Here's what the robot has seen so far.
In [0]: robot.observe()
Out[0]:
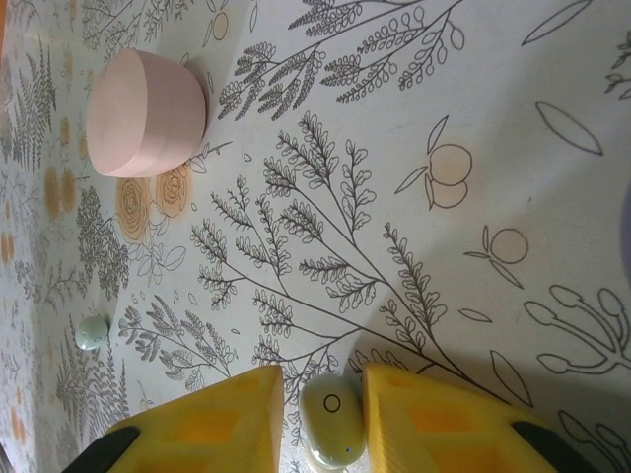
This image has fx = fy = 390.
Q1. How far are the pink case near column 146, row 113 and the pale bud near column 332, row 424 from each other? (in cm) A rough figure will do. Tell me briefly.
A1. Close to 11 cm.

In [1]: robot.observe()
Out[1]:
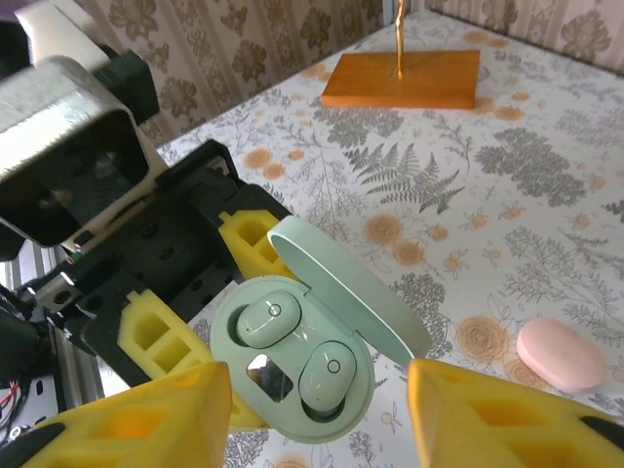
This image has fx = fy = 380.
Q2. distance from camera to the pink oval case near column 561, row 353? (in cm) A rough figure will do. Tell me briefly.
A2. Approximately 28 cm.

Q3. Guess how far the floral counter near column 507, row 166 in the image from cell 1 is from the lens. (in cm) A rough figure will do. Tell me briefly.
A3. About 43 cm.

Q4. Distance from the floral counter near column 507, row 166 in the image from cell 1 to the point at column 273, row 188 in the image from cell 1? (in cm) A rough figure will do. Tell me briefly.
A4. roughly 28 cm

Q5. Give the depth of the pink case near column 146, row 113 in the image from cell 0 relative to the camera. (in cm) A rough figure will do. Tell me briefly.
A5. Roughly 12 cm from the viewpoint.

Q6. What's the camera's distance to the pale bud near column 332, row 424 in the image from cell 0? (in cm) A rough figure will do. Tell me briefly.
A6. Approximately 9 cm.

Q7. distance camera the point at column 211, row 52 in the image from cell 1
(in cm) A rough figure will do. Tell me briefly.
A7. Looks like 63 cm.

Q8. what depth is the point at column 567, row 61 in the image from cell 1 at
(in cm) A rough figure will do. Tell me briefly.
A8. Approximately 52 cm.

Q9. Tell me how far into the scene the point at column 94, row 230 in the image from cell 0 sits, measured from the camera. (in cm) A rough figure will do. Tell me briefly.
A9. Roughly 23 cm.

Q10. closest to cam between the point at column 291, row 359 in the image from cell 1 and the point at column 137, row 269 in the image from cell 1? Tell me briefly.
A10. The point at column 291, row 359 in the image from cell 1, I think.

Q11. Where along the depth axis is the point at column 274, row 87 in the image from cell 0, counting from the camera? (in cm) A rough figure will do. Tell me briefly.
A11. Somewhere near 12 cm.

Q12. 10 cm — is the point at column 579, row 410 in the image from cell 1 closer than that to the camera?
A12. yep

